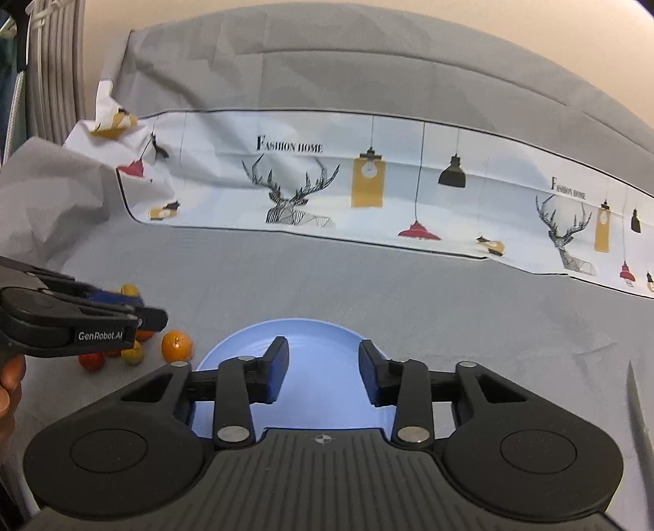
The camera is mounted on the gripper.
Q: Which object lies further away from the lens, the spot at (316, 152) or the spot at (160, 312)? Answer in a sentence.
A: Comparing the spot at (316, 152) with the spot at (160, 312), the object at greater depth is the spot at (316, 152).
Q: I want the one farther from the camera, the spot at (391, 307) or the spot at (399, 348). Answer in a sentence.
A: Between the spot at (391, 307) and the spot at (399, 348), the more distant from the lens is the spot at (391, 307).
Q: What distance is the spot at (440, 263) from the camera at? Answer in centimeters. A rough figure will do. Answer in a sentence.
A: The camera's distance to the spot at (440, 263) comes out to 47 cm.
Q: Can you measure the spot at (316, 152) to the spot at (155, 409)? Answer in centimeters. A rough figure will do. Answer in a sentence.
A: Between the spot at (316, 152) and the spot at (155, 409), the distance is 56 cm.
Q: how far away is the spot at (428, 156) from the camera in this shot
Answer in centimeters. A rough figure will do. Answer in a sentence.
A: The spot at (428, 156) appears at a camera distance of 54 cm.
